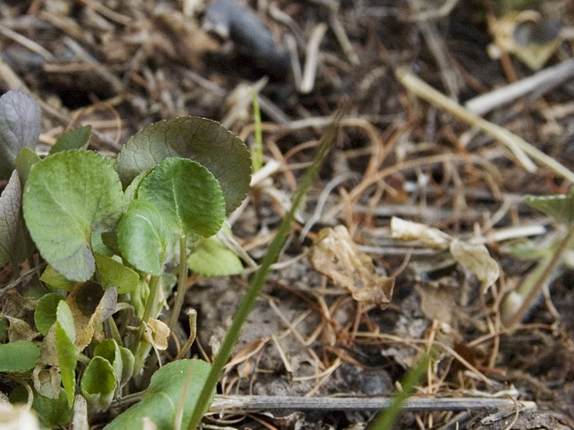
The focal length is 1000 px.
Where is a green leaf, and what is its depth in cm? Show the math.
Location: (194, 148)
Edges: (126, 142), (252, 165)
Apparent size = √((252 - 126)² + (165 - 142)²) = 128 px
Physical size ≈ 1.6 cm
Depth = focal length × physical size / apparent size = 1000 × 1.6 / 128 = 12.5 cm
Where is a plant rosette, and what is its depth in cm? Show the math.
Location: (95, 260)
Edges: (40, 413), (147, 126)
Apparent size = √((147 - 40)² + (413 - 126)²) = 306 px
Physical size ≈ 3.6 cm
Depth = focal length × physical size / apparent size = 1000 × 3.6 / 306 = 11.8 cm
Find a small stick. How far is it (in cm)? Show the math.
Location: (354, 404)
Edges: (213, 404), (516, 404)
Apparent size = 516 - 213 = 303 px
Physical size ≈ 3.9 cm
Depth = focal length × physical size / apparent size = 1000 × 3.9 / 303 = 12.9 cm
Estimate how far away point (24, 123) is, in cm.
12.9
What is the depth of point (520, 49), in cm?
18.1
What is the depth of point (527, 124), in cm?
17.5
